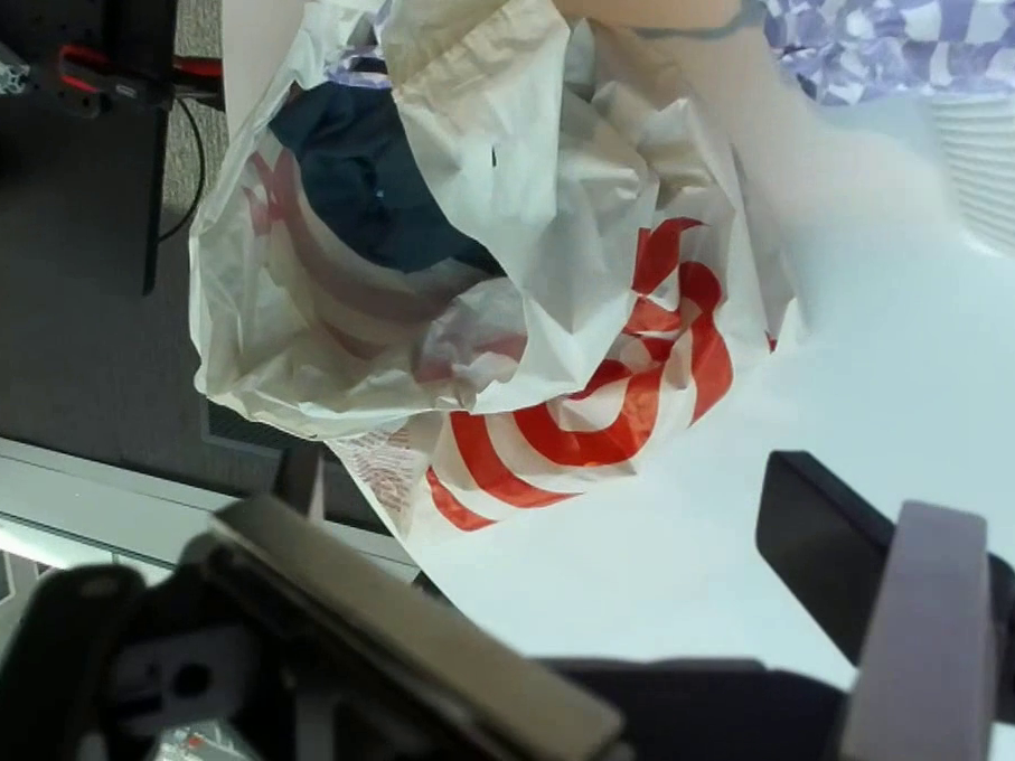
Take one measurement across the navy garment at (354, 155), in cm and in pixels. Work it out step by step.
Physical span ≈ 13.1 cm
Endpoints: (312, 89), (424, 267)
Span in pixels = sqrt((424 - 312)^2 + (267 - 89)^2) = 210 px
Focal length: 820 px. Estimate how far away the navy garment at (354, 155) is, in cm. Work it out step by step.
Distance from the camera = focal length * physical span / span in pixels = 820 * 13.1 / 210 = 51.2 cm
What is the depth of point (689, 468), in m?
0.537
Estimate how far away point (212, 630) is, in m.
0.108
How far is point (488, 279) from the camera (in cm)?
54.5
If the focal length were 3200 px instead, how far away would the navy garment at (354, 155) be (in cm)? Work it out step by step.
Distance from the camera = focal length * physical span / span in pixels = 3200 * 13.1 / 210 = 199.6 cm
